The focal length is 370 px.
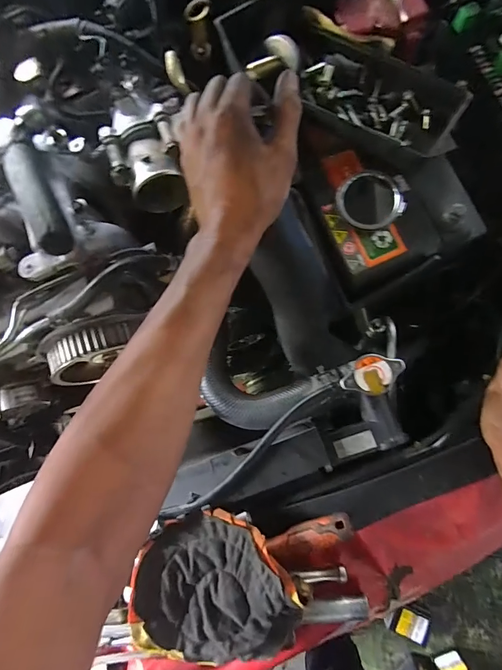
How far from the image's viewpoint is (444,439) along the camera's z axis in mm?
426

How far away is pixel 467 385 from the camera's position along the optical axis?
0.523m

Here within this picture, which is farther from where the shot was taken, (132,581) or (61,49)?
(61,49)

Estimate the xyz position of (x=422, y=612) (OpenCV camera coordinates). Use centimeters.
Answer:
(54.3, 87.8, 119.1)

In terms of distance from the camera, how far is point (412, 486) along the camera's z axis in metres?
0.422

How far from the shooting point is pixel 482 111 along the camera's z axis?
17.77 inches

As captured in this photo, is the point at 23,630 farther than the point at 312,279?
No

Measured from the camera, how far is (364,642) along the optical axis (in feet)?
4.224

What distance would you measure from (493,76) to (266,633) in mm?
670

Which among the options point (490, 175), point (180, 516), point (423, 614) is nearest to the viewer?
point (180, 516)

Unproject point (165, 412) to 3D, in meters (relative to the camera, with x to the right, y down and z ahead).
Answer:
(-0.059, 0.054, 0.260)

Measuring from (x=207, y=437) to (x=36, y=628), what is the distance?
32.7 centimetres

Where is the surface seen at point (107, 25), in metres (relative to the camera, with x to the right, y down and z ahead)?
(-0.162, -0.349, 0.424)

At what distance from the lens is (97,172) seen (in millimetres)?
466

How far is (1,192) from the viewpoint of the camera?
1.437 feet

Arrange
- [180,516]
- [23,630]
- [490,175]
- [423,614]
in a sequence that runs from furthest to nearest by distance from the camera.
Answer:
[423,614], [490,175], [180,516], [23,630]

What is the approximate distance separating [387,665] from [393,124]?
1631 millimetres

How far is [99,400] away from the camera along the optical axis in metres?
0.253

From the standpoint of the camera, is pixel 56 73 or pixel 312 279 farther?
pixel 56 73

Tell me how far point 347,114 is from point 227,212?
9.01 inches

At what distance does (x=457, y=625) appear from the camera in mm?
1292

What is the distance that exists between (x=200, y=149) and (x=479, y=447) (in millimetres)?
409

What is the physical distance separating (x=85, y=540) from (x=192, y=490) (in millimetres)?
210
